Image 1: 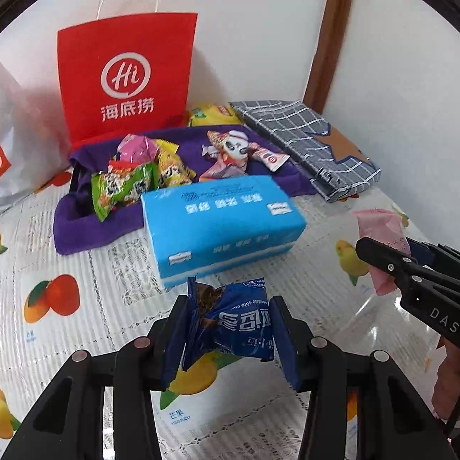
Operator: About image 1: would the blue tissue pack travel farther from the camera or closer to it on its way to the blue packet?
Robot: closer
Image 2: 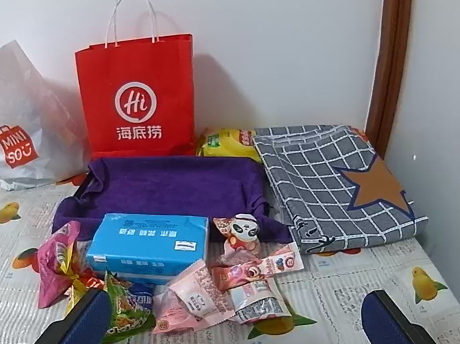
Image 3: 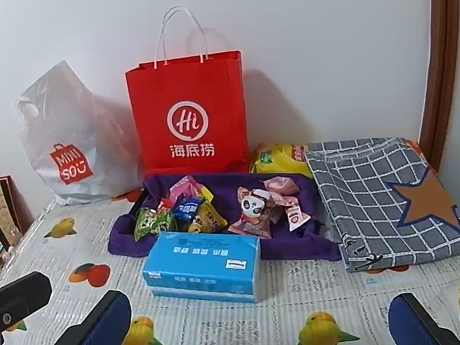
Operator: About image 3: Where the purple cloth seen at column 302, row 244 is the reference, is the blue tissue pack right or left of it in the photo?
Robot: left
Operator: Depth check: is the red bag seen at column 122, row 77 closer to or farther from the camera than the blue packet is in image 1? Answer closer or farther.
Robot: farther
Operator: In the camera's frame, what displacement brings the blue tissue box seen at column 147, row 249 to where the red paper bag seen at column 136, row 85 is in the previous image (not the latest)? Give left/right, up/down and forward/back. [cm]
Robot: left: 7.8cm, up: 28.2cm, forward: 14.7cm
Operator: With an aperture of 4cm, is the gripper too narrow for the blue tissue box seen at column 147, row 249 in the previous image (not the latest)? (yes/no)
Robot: yes
